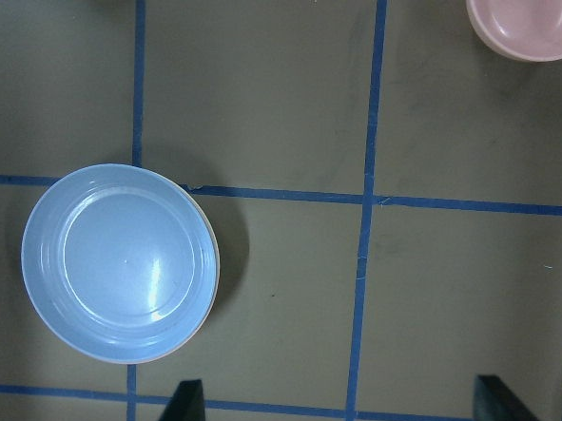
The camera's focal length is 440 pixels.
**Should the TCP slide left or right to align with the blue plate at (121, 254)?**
Confirmed: left.

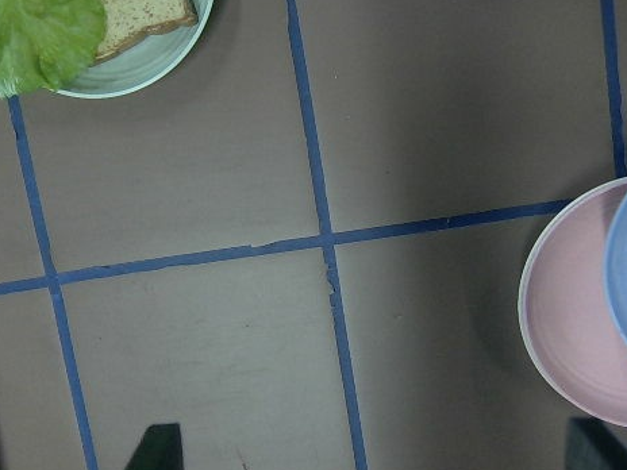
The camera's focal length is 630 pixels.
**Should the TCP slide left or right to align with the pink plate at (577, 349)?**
Confirmed: right.

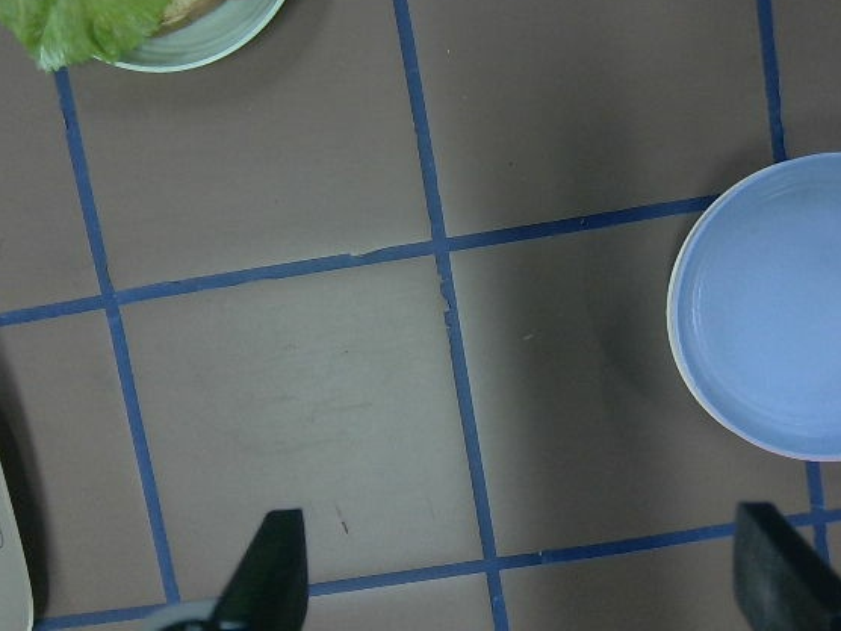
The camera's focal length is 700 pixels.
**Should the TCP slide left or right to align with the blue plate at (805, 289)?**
Confirmed: right.

